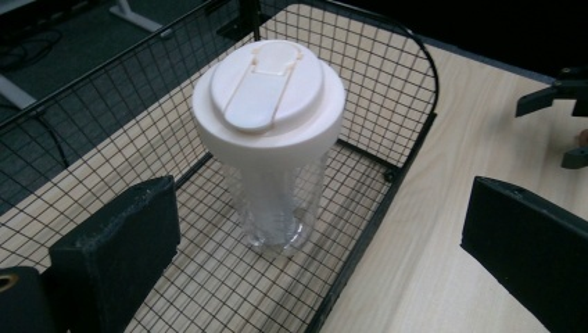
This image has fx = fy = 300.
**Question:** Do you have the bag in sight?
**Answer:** No.

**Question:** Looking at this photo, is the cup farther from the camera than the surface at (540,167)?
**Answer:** No.

